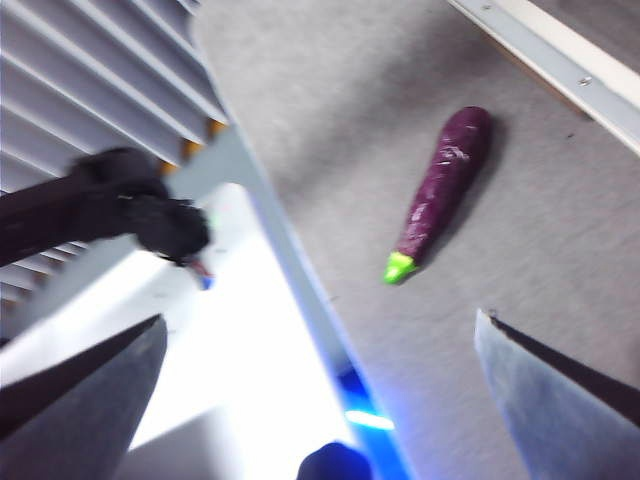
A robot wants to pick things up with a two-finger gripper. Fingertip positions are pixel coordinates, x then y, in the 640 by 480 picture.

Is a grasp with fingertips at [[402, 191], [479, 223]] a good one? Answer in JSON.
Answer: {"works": true}

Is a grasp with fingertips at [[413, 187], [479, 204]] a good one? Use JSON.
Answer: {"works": true}

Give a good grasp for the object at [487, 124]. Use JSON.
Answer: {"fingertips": [[415, 178], [486, 199]]}

